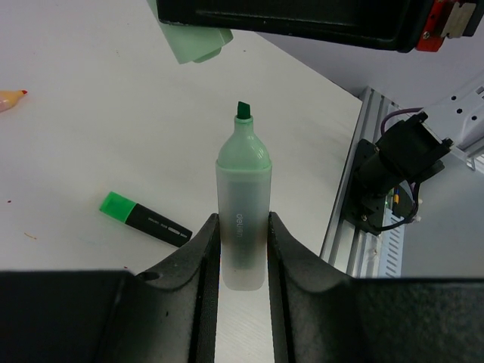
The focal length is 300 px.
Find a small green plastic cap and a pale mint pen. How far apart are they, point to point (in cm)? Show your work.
Small green plastic cap: pixel (116, 206), depth ≈ 32.9 cm
Pale mint pen: pixel (244, 164), depth ≈ 11.8 cm
Difference in the image plane ≈ 14.7 cm
Depth difference = 32.9 - 11.8 = 21.1 cm
Total distance = √(difference in the image plane² + depth difference²) = √(14.7² + 21.1²) = 25.7 cm
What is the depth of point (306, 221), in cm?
43.3
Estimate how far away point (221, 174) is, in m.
0.124
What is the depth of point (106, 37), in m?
0.478
